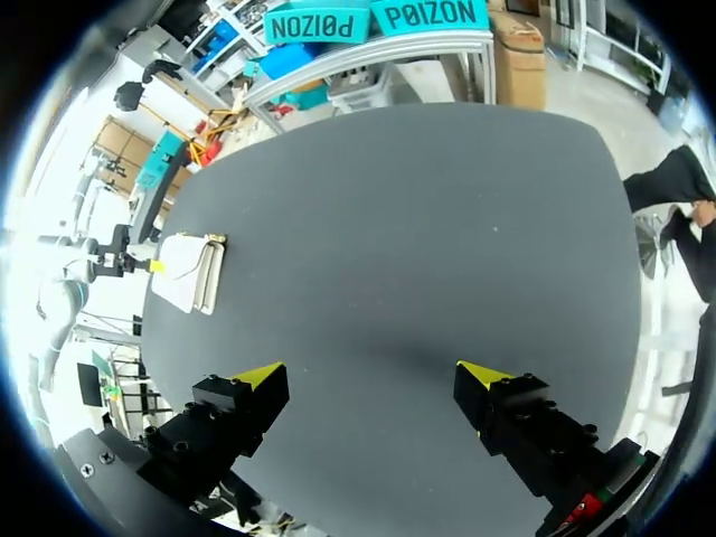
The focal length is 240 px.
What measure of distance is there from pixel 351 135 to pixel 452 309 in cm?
30.9

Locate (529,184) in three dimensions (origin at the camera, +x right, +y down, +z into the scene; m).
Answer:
(0.190, -0.111, 0.220)

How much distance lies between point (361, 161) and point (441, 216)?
149mm

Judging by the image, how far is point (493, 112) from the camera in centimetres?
25.7

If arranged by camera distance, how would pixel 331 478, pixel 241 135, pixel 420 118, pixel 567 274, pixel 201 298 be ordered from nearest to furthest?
1. pixel 567 274
2. pixel 331 478
3. pixel 420 118
4. pixel 201 298
5. pixel 241 135

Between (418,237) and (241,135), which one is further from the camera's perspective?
(241,135)

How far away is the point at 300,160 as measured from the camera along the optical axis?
368 mm

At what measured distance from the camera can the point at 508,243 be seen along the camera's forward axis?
0.713 ft

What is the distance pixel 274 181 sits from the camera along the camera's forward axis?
14.92 inches

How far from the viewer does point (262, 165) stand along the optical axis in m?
0.416

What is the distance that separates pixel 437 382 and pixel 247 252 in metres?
0.340

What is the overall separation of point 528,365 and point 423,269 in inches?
5.92

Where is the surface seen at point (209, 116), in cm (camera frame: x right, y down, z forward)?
(-229.3, -229.0, 219.0)

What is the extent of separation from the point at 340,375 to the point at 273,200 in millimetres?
297

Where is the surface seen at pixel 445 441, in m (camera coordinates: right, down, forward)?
(0.077, 0.167, 0.191)

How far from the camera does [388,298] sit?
0.251 meters

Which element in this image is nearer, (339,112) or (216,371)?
(216,371)

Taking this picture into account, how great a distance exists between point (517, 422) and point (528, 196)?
0.837 feet

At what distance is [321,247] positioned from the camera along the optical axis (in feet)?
0.984

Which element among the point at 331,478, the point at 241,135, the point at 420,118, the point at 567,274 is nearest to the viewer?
the point at 567,274

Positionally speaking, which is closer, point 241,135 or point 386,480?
point 386,480

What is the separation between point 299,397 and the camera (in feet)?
0.851

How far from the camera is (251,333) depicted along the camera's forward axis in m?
0.312
